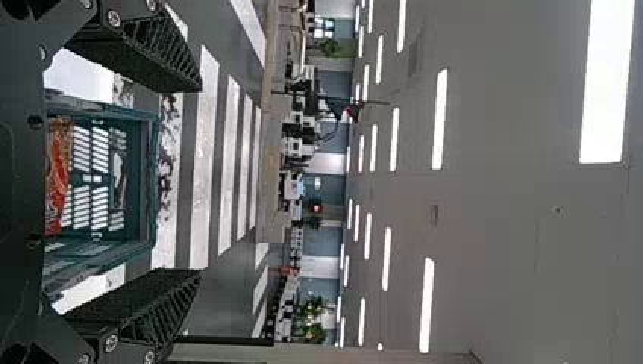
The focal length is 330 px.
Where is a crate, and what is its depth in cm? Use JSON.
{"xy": [108, 223], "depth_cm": 49.4}
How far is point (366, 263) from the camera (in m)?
8.675
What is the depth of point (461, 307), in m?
3.324
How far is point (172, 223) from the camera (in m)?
2.683
